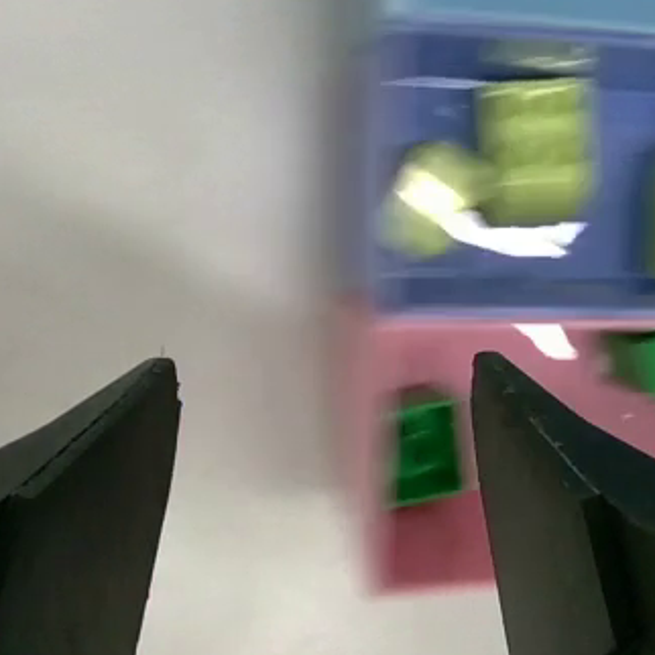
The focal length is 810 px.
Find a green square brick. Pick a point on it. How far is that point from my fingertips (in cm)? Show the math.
Where the fingertips would meet: pixel (323, 372), depth ~ 14.9 cm
Green square brick: pixel (426, 470), depth ~ 25.8 cm
Forward = object depth - fingertip depth = 25.8 - 14.9 = 10.9 cm
Right of the fingertips ~ 2.9 cm
Down from the fingertips ~ 4.6 cm
Distance = sqrt(forward**2 + right**2 + down**2) = sqrt(10.9**2 + 2.9**2 + 4.6**2) = 12.2 cm
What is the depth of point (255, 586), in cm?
27.8
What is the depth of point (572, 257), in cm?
28.3
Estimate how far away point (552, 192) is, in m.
0.256
